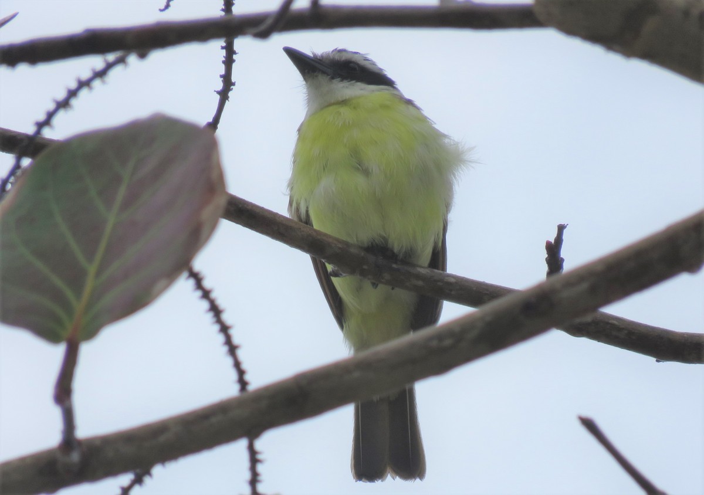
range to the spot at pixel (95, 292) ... 0.47 m
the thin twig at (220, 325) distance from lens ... 0.60 m
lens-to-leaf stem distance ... 0.46 m
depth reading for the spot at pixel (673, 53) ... 0.46 m
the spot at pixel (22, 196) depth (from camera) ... 0.48 m
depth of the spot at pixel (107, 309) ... 0.47 m
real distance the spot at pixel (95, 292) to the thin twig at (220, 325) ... 0.14 m
